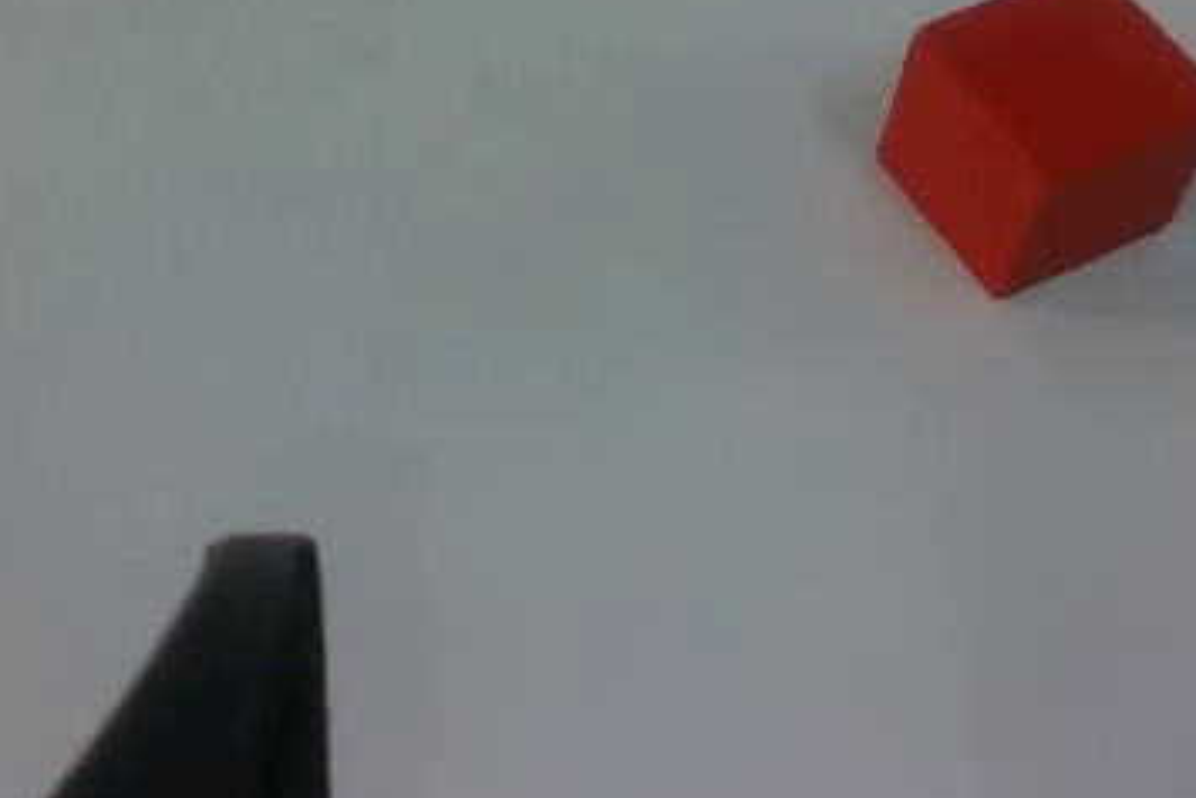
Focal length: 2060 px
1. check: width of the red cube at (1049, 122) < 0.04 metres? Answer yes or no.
no
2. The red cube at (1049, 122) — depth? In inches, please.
About 17.5 inches.
